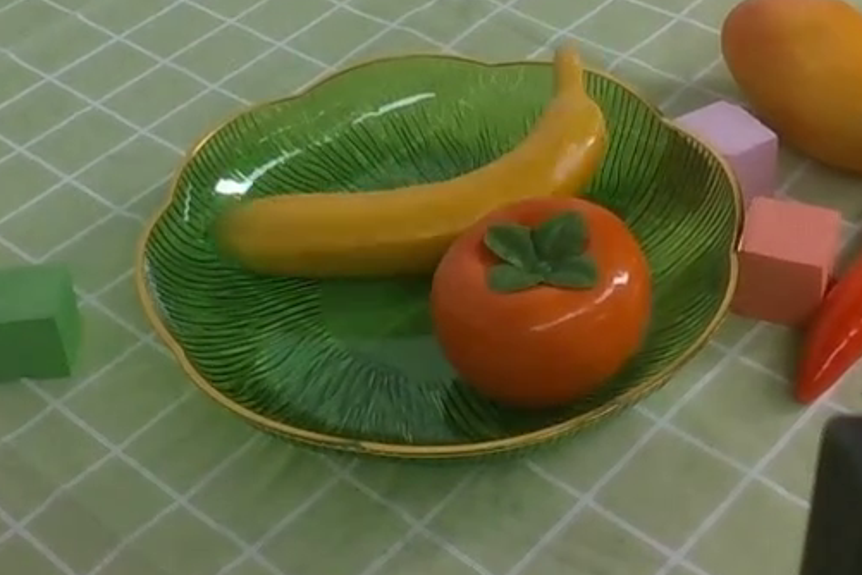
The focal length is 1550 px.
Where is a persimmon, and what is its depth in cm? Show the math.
Pixel: (539, 286)
Endpoints: (443, 352), (643, 252)
Size in the image = sqrt((643 - 443)^2 + (352 - 252)^2) = 224 px
Actual size: about 8.6 cm
Distance = focal length * actual size / size in the image = 1550 * 8.6 / 224 = 59.5 cm
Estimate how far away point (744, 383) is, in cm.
62.9
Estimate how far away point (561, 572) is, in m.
0.562
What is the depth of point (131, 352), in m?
0.679
